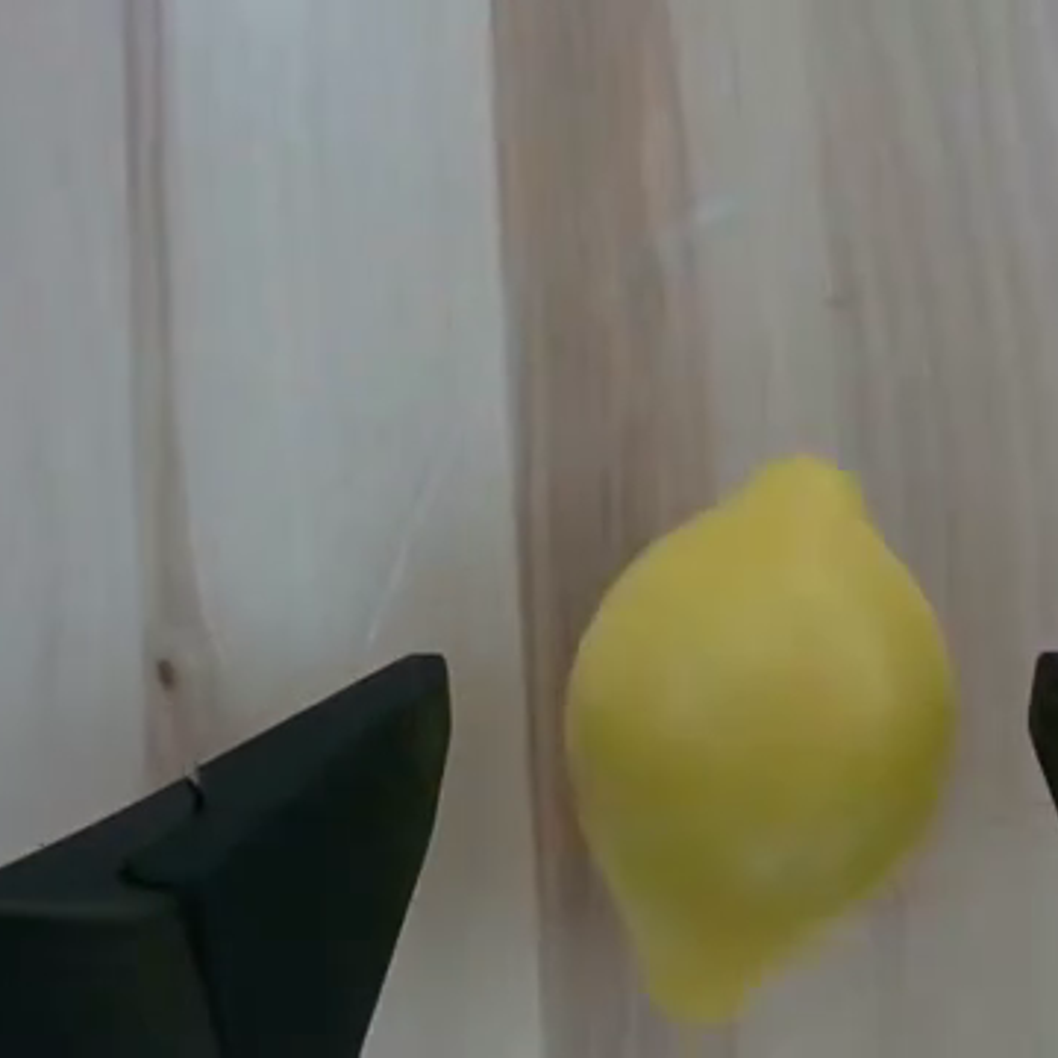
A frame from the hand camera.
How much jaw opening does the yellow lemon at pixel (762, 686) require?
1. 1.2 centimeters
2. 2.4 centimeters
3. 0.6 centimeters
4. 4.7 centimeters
4
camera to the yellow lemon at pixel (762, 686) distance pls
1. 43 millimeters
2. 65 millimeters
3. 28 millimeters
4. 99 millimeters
4
